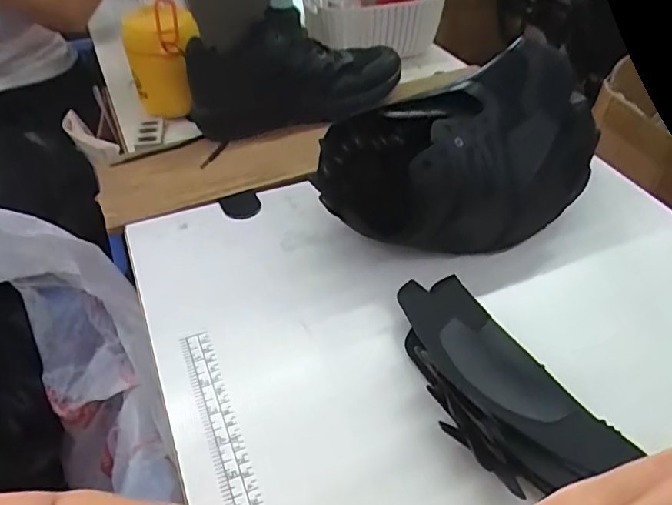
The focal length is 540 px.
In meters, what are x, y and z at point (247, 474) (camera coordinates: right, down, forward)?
(-0.058, 0.147, 0.358)

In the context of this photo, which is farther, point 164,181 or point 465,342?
point 164,181

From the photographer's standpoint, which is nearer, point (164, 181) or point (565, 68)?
point (565, 68)

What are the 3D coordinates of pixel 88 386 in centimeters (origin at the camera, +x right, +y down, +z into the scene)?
(-28.2, 15.2, 61.4)

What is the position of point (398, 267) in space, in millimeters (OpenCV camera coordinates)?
(55, 13, 472)

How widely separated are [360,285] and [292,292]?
0.060 metres

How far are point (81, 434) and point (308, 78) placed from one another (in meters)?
0.529

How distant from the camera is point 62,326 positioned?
26.14 inches

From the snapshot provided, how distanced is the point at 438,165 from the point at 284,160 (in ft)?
0.683

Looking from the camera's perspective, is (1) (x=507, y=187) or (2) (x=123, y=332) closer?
(1) (x=507, y=187)

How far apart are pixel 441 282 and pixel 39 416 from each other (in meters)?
0.523

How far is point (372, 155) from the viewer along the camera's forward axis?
454 mm

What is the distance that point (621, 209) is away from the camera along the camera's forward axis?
544 millimetres

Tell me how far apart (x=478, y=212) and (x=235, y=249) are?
0.226m

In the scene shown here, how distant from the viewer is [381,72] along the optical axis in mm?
670

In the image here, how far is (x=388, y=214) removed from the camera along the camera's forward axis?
1.479 feet

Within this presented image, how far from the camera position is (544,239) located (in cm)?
52.2

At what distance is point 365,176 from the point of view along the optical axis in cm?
45.2

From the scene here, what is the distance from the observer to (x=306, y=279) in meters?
0.483

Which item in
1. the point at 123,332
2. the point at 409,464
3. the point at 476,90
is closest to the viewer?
the point at 409,464

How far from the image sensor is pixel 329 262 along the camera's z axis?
0.494 metres

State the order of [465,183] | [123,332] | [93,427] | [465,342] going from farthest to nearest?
1. [93,427]
2. [123,332]
3. [465,183]
4. [465,342]

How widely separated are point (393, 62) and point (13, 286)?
552 mm
